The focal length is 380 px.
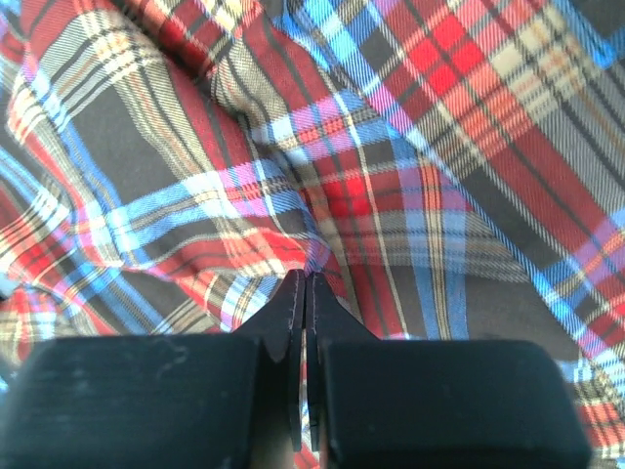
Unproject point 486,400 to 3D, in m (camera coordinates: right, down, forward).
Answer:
(0.014, 0.014, 0.031)

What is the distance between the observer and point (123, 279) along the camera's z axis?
0.781ft

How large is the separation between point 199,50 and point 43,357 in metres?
0.132

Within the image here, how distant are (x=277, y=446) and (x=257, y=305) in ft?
0.388

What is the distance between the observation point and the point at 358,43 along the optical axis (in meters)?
0.117

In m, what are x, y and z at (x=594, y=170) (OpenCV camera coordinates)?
(0.082, -0.019, 0.111)

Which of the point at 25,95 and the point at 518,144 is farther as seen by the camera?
the point at 25,95

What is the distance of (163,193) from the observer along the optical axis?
161 millimetres

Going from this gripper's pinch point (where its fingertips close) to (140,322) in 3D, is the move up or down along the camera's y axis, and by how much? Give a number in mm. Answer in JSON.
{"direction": "down", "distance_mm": 38}

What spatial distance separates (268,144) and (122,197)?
7.8 cm

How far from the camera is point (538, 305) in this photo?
0.436 feet

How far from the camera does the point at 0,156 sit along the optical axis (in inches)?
9.21

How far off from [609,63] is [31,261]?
0.976 ft

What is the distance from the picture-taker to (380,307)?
0.549 feet

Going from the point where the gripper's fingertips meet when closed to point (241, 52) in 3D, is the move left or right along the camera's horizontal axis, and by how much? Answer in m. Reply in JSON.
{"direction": "left", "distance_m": 0.021}

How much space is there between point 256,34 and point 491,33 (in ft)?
0.230

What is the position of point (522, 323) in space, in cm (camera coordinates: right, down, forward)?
(7.6, 3.3, 13.9)

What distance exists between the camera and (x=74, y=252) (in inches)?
9.45

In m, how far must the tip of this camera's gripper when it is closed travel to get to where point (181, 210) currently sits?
0.063

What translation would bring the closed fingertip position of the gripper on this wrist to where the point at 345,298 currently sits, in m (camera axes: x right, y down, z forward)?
(0.016, 0.009, 0.013)

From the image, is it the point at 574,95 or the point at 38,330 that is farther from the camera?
the point at 38,330

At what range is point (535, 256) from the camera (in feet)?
0.416

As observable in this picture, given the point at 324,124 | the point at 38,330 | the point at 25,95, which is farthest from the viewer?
the point at 38,330

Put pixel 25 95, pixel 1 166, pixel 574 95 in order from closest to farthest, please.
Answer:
pixel 574 95 < pixel 25 95 < pixel 1 166

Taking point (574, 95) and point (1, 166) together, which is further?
point (1, 166)

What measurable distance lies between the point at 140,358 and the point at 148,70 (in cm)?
12.7

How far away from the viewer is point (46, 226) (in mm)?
242
